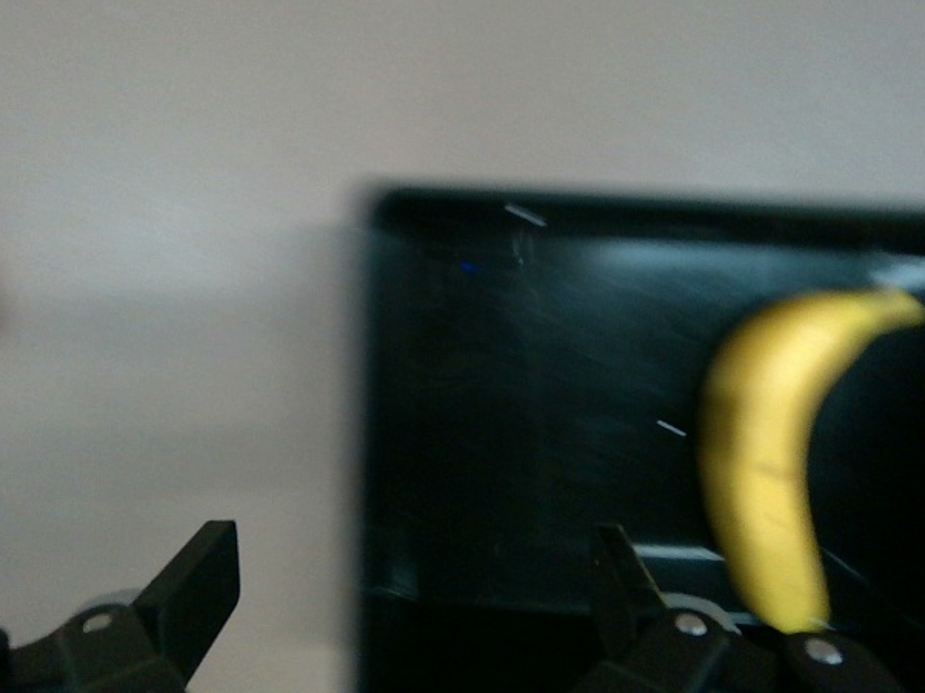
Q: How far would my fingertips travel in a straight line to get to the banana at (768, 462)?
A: The fingertips are 8.2 in from the banana at (768, 462).
